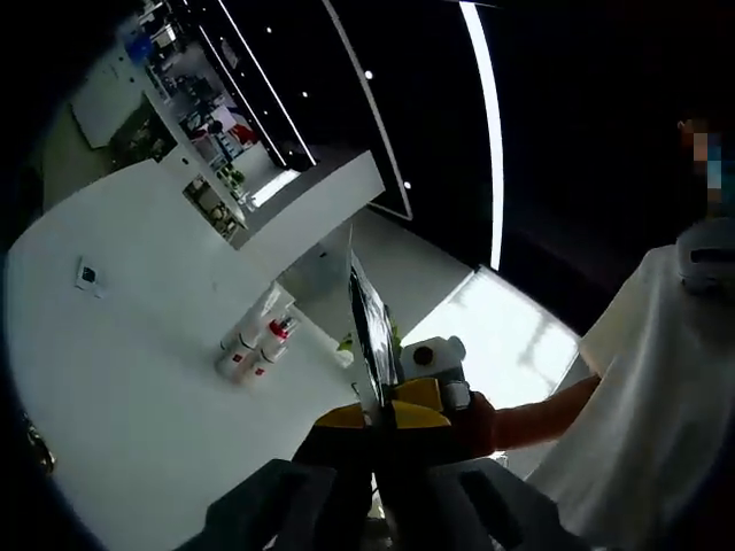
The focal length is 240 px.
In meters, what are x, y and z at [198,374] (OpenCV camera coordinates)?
(-0.273, 0.129, 0.275)

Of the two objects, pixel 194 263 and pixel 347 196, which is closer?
pixel 194 263

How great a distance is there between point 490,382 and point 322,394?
2326mm

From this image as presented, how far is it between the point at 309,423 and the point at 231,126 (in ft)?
17.12

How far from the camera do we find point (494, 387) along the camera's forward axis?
2338 mm

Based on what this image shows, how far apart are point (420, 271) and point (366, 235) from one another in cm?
112.9

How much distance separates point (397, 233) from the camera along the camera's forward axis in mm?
3812

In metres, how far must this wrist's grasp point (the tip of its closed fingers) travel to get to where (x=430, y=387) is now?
0.05

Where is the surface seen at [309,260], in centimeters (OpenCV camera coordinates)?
(-112.4, -48.0, 381.3)

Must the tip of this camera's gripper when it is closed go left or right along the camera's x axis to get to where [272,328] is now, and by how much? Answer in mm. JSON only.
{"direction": "left", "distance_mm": 185}

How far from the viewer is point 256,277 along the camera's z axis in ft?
3.64

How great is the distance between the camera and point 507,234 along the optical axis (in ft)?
8.60

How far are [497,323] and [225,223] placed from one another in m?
4.53

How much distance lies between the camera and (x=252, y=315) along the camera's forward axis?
0.36 meters

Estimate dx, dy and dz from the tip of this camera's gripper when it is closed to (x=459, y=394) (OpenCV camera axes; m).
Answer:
(0.071, 0.038, 0.058)

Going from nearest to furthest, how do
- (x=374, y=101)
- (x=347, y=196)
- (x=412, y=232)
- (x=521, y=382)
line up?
(x=374, y=101) < (x=521, y=382) < (x=347, y=196) < (x=412, y=232)

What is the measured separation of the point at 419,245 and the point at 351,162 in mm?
1586

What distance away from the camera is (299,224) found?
286.2 cm

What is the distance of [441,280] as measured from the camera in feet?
10.66

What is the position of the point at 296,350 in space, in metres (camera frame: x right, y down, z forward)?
(-0.299, 0.223, 0.832)

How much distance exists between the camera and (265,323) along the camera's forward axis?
37.8 centimetres

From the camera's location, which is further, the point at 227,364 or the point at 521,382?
the point at 521,382

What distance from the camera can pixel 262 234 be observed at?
2.61 meters

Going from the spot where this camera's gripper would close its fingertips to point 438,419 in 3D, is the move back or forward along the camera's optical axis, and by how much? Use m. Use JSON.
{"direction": "back", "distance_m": 0.041}

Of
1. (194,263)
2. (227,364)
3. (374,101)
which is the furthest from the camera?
(374,101)

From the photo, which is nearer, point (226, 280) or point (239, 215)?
point (226, 280)

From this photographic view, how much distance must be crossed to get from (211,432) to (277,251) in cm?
293.2
